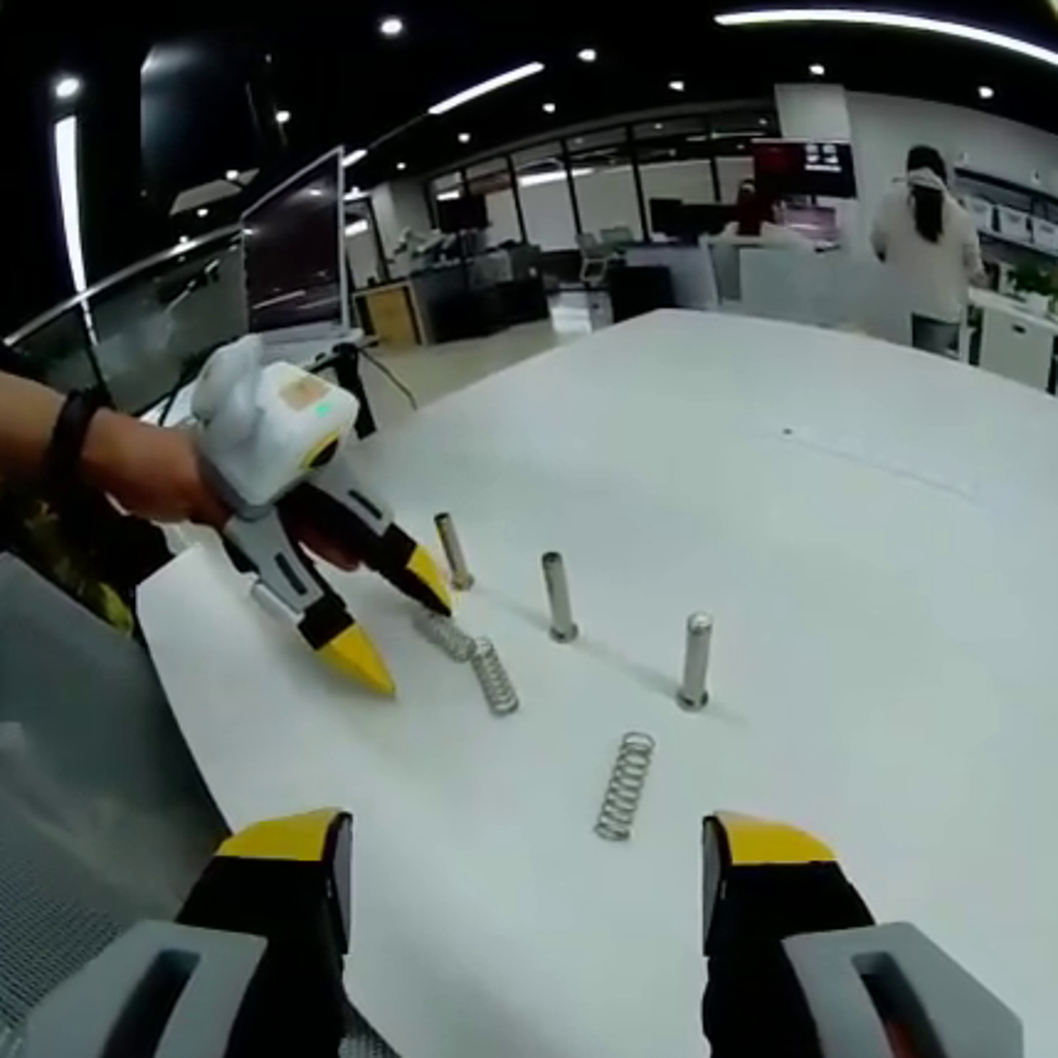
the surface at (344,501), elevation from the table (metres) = 0.098
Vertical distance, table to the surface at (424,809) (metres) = 0.000
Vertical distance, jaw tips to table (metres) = 0.099
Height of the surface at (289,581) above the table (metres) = 0.087
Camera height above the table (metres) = 0.225
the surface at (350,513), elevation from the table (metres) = 0.090
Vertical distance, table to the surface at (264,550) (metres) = 0.106
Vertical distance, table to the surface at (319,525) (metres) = 0.089
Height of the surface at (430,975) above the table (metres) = 0.000
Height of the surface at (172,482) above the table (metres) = 0.153
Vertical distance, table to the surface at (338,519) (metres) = 0.090
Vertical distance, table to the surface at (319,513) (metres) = 0.097
